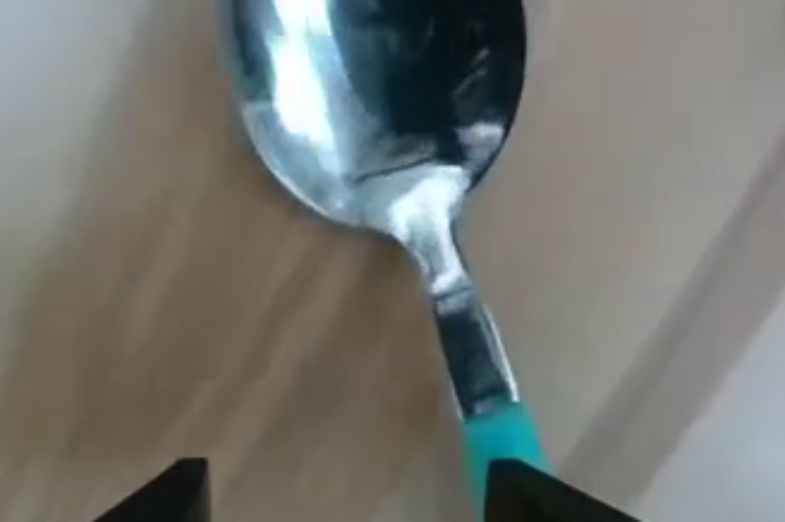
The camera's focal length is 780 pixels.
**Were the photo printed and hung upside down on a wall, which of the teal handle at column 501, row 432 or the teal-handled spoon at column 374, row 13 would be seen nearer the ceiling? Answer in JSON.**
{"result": "the teal handle"}

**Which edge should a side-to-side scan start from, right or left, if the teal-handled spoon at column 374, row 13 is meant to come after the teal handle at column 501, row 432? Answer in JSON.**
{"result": "right"}

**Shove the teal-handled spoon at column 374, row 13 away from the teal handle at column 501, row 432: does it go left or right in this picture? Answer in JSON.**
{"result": "left"}

